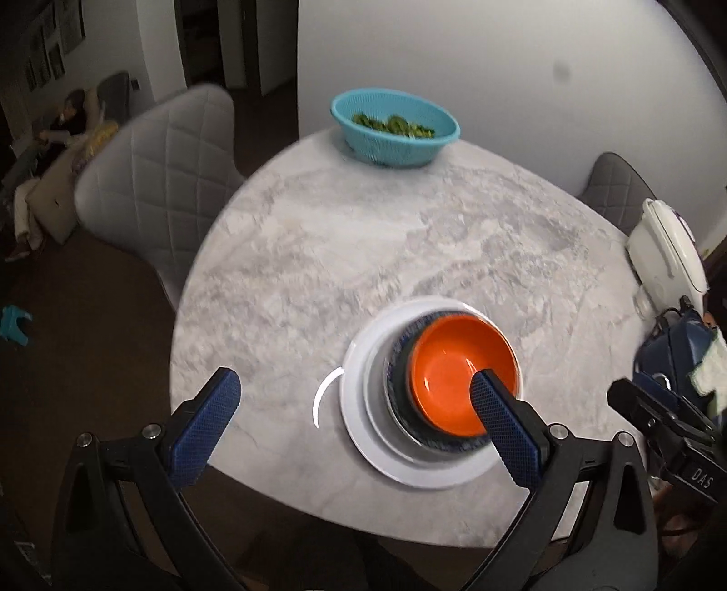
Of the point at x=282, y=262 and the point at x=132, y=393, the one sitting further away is the point at x=132, y=393.
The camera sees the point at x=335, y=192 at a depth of 45 cm.
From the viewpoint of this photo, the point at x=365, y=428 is 26 cm away.
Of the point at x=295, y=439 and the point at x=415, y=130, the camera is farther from the point at x=415, y=130.
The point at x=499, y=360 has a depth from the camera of 25 cm.
